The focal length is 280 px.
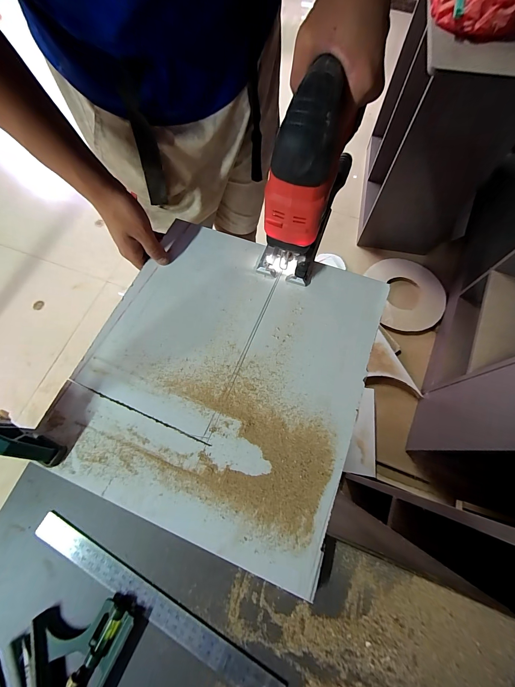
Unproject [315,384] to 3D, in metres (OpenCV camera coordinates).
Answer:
(0.074, 0.052, 0.354)

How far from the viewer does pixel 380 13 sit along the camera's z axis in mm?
244

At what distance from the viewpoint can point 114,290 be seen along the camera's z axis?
1340 mm

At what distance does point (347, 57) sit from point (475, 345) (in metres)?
0.908

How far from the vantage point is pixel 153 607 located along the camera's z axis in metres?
0.291

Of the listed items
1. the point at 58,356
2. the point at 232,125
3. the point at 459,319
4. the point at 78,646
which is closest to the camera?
the point at 78,646

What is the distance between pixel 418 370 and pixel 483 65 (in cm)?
94.6

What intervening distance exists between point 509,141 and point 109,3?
43.22 inches

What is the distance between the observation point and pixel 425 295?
1.245 meters

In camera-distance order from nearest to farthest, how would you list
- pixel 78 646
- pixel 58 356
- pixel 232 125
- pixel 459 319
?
pixel 78 646 → pixel 232 125 → pixel 459 319 → pixel 58 356

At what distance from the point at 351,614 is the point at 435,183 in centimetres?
120.9

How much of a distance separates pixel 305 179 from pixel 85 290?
1337 mm

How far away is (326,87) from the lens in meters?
0.241

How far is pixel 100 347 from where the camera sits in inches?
14.85

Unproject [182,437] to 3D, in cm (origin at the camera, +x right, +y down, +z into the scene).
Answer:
(-9.0, 11.3, 33.4)

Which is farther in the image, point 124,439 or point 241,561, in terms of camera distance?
point 124,439

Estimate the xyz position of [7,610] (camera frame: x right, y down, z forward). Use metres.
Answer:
(-0.264, 0.281, 0.292)

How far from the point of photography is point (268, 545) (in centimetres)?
29.1

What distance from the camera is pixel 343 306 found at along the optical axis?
39.2cm

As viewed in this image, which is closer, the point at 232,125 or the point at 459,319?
the point at 232,125

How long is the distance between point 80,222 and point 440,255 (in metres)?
1.784

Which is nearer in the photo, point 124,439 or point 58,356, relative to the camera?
point 124,439

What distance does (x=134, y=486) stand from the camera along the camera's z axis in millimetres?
313
